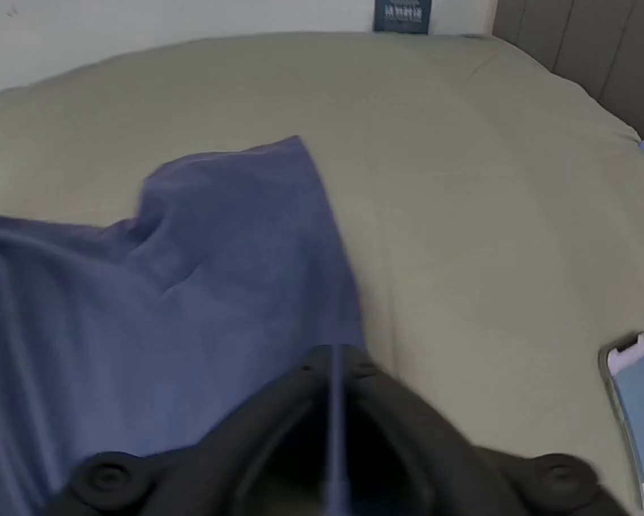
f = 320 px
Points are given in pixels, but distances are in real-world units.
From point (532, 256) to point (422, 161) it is 5.9 inches.
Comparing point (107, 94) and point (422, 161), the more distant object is point (107, 94).
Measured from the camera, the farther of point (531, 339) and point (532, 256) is point (532, 256).
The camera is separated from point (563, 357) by 7.5 inches.
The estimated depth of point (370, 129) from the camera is 14.0 inches.
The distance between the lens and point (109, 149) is 12.7 inches.
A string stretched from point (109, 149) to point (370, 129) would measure 12.7 inches.
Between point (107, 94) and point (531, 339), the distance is 26.2 inches.
